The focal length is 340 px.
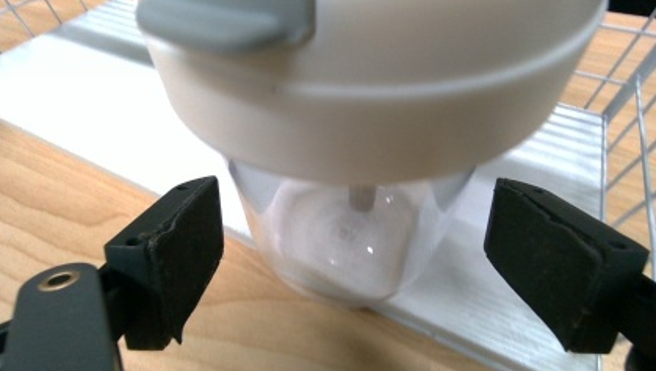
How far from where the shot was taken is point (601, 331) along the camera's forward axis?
67 mm

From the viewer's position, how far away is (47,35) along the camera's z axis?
0.264 meters

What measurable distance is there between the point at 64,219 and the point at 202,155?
0.078 meters

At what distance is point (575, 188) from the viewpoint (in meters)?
0.159

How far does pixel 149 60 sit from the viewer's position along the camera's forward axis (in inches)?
9.22

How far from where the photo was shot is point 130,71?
22.8 centimetres

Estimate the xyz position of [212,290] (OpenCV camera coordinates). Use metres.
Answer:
(-0.051, 0.046, 0.149)

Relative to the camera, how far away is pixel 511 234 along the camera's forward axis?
0.088m

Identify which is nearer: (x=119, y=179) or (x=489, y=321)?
(x=489, y=321)

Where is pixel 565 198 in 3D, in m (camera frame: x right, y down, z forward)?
(0.109, 0.006, 0.156)

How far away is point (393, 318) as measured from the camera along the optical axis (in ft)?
0.448

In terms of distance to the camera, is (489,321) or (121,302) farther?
(489,321)

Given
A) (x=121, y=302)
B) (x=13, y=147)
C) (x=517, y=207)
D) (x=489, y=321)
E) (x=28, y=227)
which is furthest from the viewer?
(x=13, y=147)

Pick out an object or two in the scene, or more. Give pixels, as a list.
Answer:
- jar [348,238]

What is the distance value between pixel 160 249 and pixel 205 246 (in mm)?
21

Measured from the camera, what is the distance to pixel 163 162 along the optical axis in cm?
17.5
